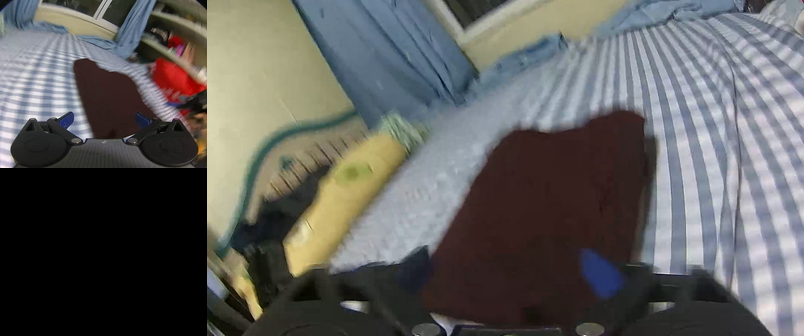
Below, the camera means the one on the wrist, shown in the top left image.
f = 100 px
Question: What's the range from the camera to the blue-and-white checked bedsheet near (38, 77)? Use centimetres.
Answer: Roughly 24.2 cm from the viewpoint.

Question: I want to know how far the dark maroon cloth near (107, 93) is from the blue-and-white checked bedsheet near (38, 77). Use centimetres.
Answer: Approximately 23.9 cm.

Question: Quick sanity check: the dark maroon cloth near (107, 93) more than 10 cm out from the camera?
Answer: yes

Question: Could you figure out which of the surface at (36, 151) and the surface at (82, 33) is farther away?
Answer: The surface at (82, 33), it's more distant.

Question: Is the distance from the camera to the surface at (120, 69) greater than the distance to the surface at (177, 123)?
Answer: yes

